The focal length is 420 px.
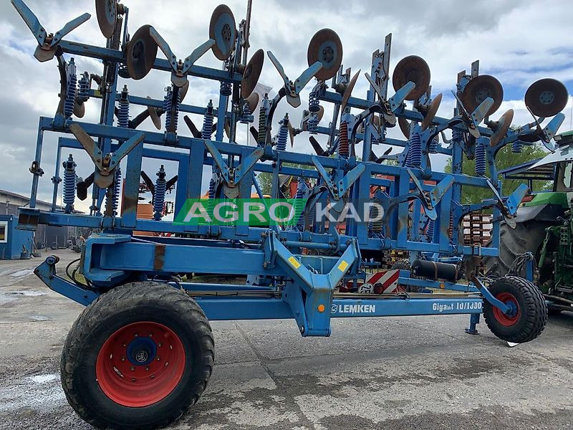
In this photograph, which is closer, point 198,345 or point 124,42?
point 198,345

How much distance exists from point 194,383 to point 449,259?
14.2 feet

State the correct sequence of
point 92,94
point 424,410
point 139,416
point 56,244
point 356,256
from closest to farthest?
point 139,416 → point 424,410 → point 356,256 → point 92,94 → point 56,244

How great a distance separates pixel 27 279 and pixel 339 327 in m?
8.65

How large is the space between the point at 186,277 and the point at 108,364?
15.7ft

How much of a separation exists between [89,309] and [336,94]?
11.0 ft

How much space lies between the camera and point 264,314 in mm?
3750

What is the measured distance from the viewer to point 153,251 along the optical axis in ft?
10.6

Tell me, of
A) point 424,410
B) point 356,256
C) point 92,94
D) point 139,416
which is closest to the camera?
point 139,416

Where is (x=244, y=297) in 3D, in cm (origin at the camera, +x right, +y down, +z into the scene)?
(-39, 77, 392)

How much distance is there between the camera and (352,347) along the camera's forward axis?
496cm

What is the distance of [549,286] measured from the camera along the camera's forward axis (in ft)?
22.1

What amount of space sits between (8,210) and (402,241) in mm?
26530

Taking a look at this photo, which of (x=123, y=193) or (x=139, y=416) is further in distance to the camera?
(x=123, y=193)

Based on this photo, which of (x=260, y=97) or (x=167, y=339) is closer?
(x=167, y=339)

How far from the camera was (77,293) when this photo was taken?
3.52 m

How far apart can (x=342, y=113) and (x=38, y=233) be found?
26.1 metres

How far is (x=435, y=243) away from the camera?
501 centimetres

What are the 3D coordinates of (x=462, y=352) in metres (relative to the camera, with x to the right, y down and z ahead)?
(2.04, 1.60, 4.91)

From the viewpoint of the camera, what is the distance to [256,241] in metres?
5.00

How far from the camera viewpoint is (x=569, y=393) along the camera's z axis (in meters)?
3.74

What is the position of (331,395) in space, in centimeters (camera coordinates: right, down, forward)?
(37, 148, 346)

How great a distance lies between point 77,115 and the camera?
4.76m
